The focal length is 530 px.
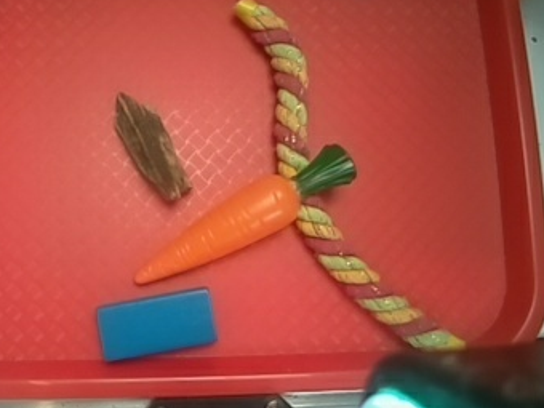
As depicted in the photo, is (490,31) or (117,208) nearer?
(117,208)

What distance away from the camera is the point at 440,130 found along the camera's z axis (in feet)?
1.08

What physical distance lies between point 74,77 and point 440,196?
0.22 meters

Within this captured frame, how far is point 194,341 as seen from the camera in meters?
0.27

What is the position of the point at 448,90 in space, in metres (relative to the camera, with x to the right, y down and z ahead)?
(0.104, -0.067, 0.333)

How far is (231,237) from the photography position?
283 millimetres

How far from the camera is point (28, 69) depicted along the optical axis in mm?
287

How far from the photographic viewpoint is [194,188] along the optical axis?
0.29m

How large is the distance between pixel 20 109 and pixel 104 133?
0.166 feet

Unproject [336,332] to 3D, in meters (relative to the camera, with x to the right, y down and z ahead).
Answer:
(0.036, 0.070, 0.297)

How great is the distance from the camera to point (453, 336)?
30.6 centimetres

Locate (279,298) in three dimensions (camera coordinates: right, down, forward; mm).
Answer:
(5, 52, 294)

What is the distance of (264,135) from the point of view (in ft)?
1.00

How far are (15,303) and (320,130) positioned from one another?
7.74 inches

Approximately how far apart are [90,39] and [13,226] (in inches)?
4.57

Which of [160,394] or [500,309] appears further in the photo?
[500,309]

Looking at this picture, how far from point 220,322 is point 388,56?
0.18 meters

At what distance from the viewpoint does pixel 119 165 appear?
0.944ft

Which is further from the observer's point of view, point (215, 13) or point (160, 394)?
point (215, 13)

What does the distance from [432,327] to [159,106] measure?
196 mm

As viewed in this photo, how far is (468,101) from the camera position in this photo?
13.18 inches
